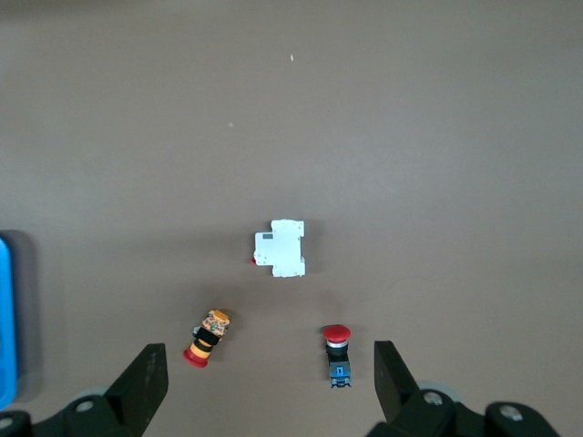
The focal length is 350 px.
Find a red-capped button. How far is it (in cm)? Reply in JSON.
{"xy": [339, 353], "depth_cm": 48.3}
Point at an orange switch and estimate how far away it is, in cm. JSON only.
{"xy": [207, 336], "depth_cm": 49.3}
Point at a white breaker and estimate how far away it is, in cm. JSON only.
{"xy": [281, 248], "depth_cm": 47.7}
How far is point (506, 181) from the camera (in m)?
0.494
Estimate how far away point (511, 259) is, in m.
0.500
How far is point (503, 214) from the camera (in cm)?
49.7
